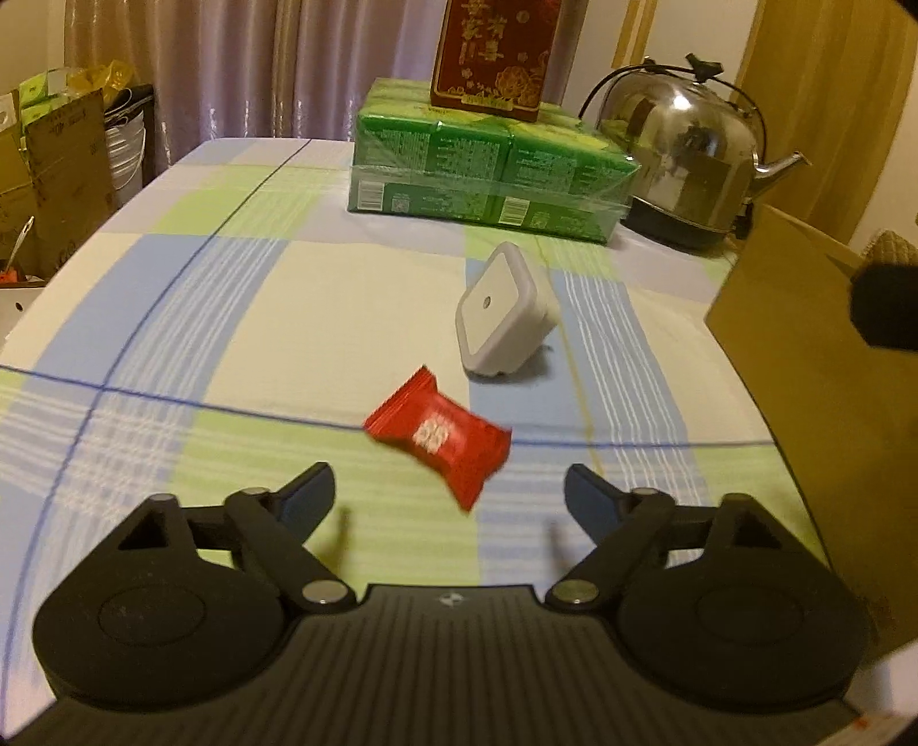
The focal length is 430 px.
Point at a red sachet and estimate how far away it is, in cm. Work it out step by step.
Location: (416, 420)
Endpoints: (392, 395), (491, 474)
Apparent span = sqrt((491 - 392)^2 + (474 - 395)^2) = 127 px
Real span ≈ 6.2 cm
Distance = focal length * real span / apparent span = 430 * 6.2 / 127 = 21.0 cm
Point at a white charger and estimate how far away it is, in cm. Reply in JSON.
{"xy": [511, 309], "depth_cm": 21.8}
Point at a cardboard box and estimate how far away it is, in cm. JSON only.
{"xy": [808, 395], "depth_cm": 22.5}
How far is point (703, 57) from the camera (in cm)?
50.0
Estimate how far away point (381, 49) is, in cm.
102.5
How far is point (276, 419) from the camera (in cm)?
20.4
